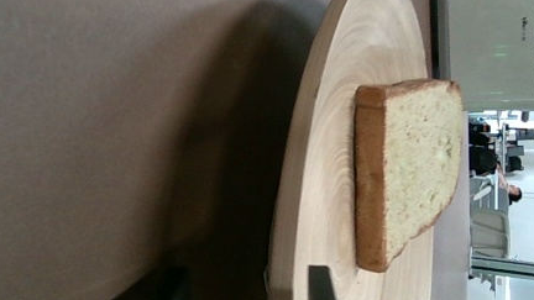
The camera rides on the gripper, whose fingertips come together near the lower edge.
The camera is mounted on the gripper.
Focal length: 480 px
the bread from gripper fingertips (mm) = 152
